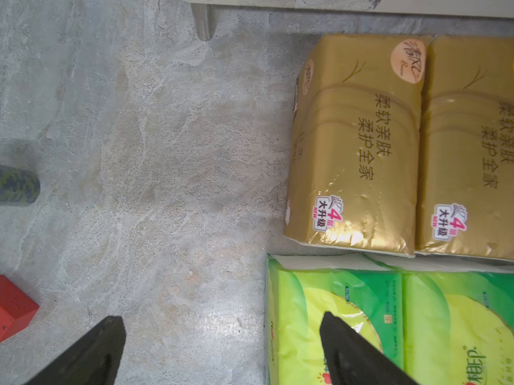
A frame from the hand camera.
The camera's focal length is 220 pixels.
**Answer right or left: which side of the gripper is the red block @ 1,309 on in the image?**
Left

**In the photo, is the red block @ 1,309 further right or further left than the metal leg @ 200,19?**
Left

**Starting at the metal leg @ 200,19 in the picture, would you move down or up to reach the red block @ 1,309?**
Down

